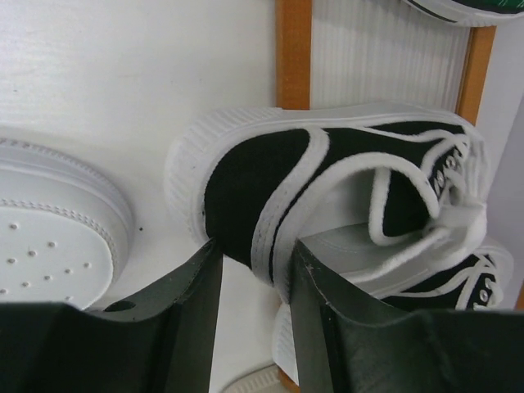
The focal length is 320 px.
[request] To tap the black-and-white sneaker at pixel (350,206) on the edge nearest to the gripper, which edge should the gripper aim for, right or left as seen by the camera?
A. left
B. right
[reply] A
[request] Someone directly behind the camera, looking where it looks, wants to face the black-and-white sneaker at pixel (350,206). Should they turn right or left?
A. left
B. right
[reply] B
